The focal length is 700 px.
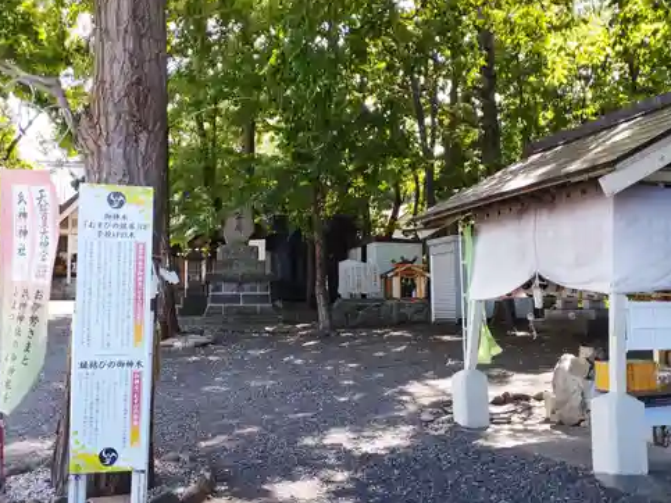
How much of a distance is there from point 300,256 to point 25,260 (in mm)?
25919

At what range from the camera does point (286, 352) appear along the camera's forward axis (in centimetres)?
1606

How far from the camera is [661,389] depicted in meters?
7.28

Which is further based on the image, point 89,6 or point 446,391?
point 89,6

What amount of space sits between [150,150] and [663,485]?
17.6 ft

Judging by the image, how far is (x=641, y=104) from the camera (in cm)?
818

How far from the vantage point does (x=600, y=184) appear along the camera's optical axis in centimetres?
618

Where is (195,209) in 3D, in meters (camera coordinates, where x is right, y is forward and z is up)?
(-4.12, 20.49, 1.24)

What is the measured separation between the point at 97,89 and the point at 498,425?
243 inches

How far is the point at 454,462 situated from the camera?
7211 mm

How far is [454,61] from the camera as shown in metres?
19.6

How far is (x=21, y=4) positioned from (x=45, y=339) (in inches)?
443

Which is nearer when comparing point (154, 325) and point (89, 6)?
point (154, 325)

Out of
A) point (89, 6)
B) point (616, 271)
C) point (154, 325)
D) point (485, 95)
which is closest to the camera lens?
point (154, 325)

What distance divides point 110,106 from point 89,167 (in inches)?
21.8

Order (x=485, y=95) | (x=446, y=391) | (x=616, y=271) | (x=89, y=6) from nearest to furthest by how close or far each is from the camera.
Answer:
(x=616, y=271) < (x=446, y=391) < (x=89, y=6) < (x=485, y=95)

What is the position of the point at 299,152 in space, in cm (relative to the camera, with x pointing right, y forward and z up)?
(-94, 1816, 258)

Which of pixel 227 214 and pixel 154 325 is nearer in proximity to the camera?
pixel 154 325

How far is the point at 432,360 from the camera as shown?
14693 mm

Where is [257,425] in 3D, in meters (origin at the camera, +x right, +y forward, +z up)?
(-1.01, 9.06, -2.27)

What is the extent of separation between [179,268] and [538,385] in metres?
20.9

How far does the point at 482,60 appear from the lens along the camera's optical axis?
19.6 m

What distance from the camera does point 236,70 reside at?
16.3m
